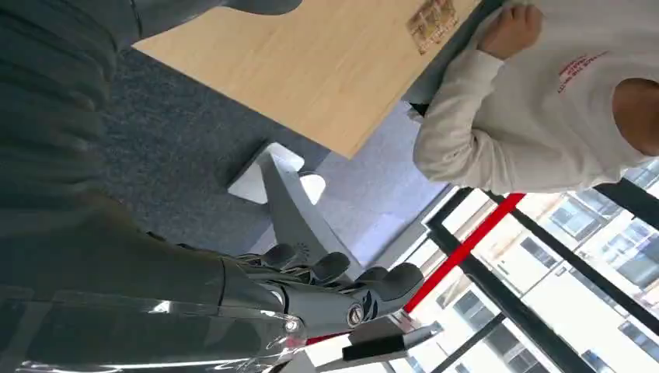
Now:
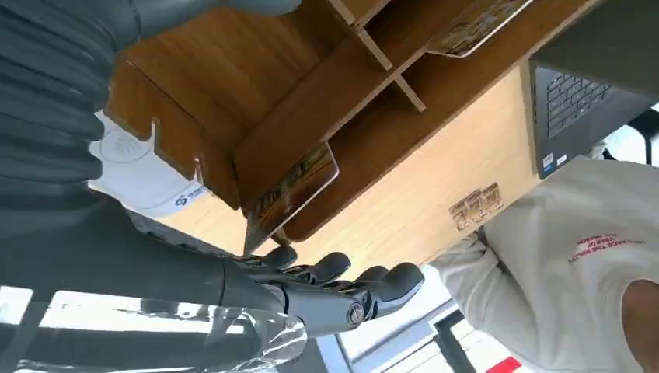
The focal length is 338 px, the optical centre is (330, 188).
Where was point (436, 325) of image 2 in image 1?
[428, 224]
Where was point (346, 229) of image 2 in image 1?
[310, 51]
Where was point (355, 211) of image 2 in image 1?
[314, 25]
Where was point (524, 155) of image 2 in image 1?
out of view
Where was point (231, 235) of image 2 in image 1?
[196, 58]
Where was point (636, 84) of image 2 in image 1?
out of view
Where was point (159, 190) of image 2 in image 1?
out of view
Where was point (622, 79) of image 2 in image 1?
out of view
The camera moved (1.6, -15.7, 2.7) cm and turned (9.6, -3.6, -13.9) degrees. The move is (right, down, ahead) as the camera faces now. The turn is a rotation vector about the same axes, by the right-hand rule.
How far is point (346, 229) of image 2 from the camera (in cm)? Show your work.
In image 1: (310, 51)
Lens distortion: small
Corrected for the turn = (310, 51) rotated by (-9.6, 3.6, 13.9) degrees = (357, 114)
Parallax in y = 114 − 229 = -115 px
Pixels from centre = 114 − 188 = -74 px
Depth = (focal length × move down − pixels from centre × move ahead) ÷ parallax = (338 × (-15.7) − (-74) × 2.7) ÷ (-115) = (-5306.6 − (-199.8)) ÷ (-115) = -5106.8 ÷ (-115) = 44.4 cm
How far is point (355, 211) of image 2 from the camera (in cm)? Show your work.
In image 1: (314, 25)
Lens distortion: small
Corrected for the turn = (314, 25) rotated by (-9.6, 3.6, 13.9) degrees = (366, 93)
Parallax in y = 93 − 211 = -118 px
Pixels from centre = 93 − 188 = -95 px
Depth = (focal length × move down − pixels from centre × move ahead) ÷ parallax = (338 × (-15.7) − (-95) × 2.7) ÷ (-118) = (-5306.6 − (-256.5)) ÷ (-118) = -5050.1 ÷ (-118) = 42.8 cm
